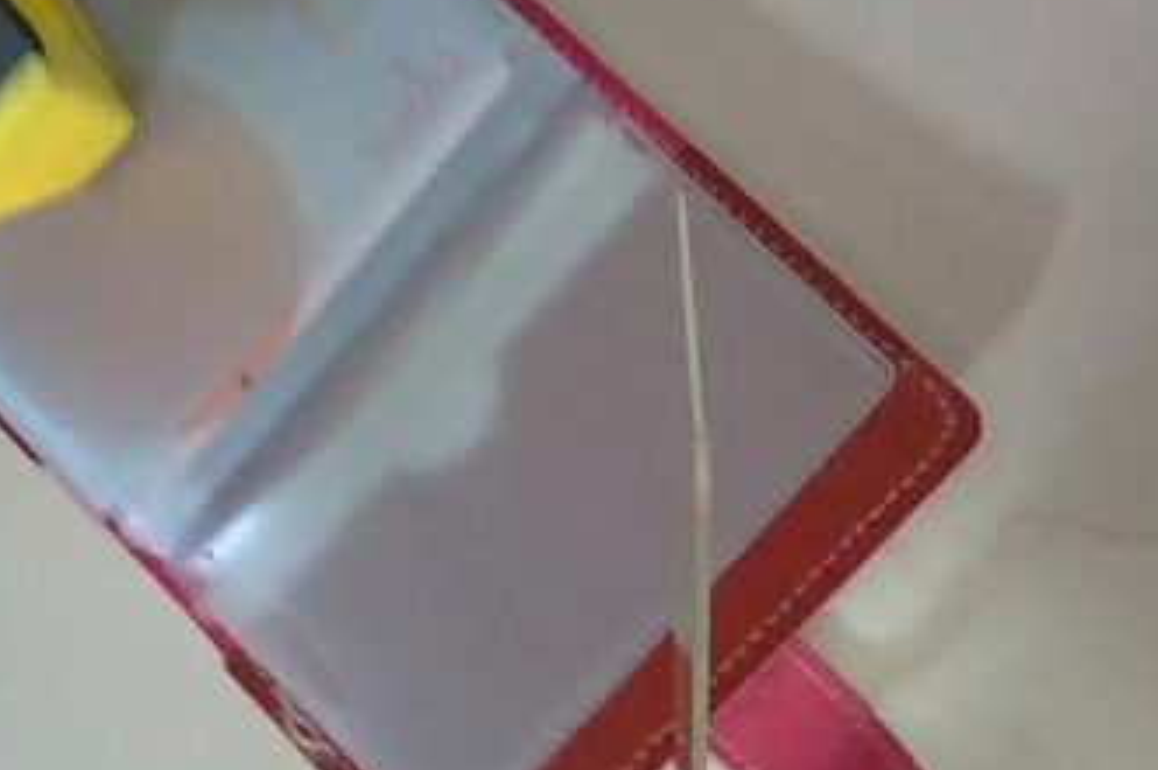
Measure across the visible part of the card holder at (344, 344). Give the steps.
Actual size: about 9.8 cm
Opposite edges: (134, 544), (593, 58)
Size in the image = sqrt((593 - 134)^2 + (544 - 58)^2) = 668 px
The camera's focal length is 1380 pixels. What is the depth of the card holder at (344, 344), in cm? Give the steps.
Depth = focal length * actual size / size in the image = 1380 * 9.8 / 668 = 20.2 cm
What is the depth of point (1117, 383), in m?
0.188
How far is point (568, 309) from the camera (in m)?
0.193
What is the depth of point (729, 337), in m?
0.191
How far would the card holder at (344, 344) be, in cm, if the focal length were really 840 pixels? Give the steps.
Depth = focal length * actual size / size in the image = 840 * 9.8 / 668 = 12.3 cm
